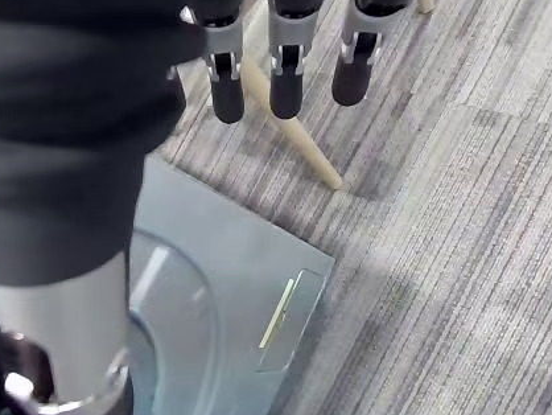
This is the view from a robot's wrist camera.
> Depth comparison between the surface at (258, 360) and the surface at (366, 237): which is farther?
the surface at (366, 237)
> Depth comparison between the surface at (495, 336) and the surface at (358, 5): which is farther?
the surface at (495, 336)
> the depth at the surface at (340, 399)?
around 59.5 cm
